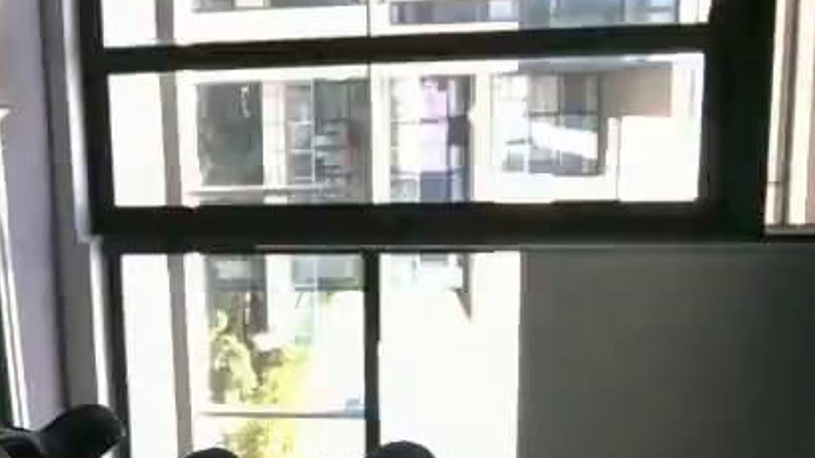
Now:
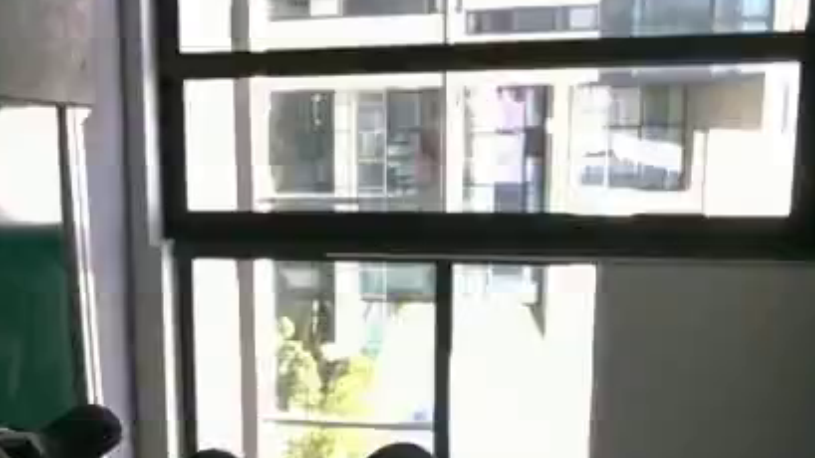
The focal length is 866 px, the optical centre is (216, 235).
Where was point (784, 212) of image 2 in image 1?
[692, 196]
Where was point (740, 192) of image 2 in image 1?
[652, 177]
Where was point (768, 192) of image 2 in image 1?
[677, 177]
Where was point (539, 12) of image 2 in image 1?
[459, 4]
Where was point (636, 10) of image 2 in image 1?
[552, 2]
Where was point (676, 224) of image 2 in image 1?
[593, 209]
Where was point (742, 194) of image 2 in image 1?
[653, 179]
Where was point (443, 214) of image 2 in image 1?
[369, 204]
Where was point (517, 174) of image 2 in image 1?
[441, 162]
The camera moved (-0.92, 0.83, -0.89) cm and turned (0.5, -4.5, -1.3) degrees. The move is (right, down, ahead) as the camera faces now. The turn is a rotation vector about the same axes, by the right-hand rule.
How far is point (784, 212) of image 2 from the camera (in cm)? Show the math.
Match in image 1: (692, 196)
Lens distortion: small
Corrected for the turn = (692, 196) rotated by (-0.5, 4.5, 1.3) degrees = (785, 214)
Shift in y = 214 − 212 = 2 px, too small to triangulate
Depth by eye ≈ 254.8 cm
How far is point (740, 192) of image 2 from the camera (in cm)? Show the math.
Match in image 1: (652, 177)
Lens distortion: small
Corrected for the turn = (652, 177) rotated by (-0.5, 4.5, 1.3) degrees = (742, 193)
Shift in x = 742 − 740 = 2 px, too small to triangulate
Depth by eye ≈ 258.6 cm
